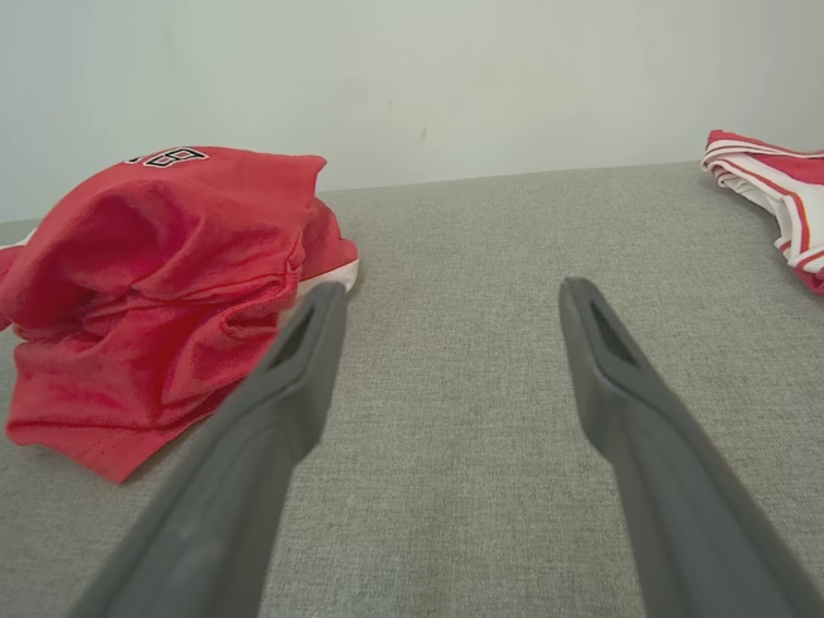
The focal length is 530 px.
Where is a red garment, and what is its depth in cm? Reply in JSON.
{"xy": [144, 288], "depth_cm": 21.3}
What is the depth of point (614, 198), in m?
0.383
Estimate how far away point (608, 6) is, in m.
0.530
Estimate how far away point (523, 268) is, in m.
0.308
